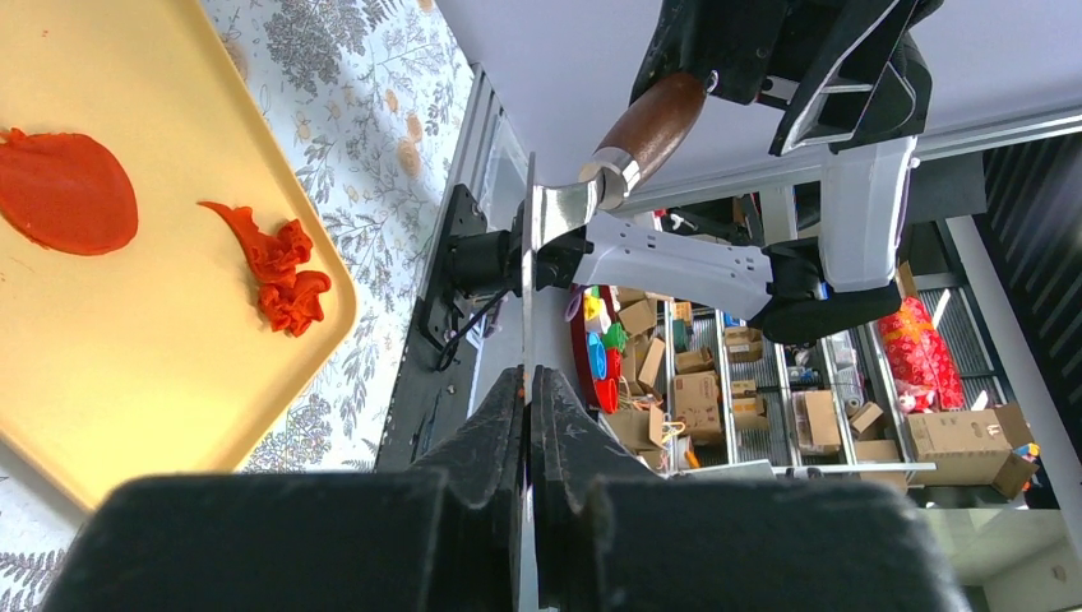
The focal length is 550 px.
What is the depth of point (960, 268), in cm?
382.3
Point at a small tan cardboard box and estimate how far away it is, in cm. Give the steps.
Pixel: (967, 440)
Edges: (968, 411), (976, 485)
Apparent size = √((976 − 968)² + (485 − 411)²) = 74 px
True size ≈ 46.2 cm
Depth = focal length × true size ÷ apparent size = 550 × 46.2 ÷ 74 = 343.4 cm
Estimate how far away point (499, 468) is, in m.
0.079
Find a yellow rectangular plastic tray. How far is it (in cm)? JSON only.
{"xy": [152, 376], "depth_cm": 28.2}
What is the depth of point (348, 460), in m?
0.412
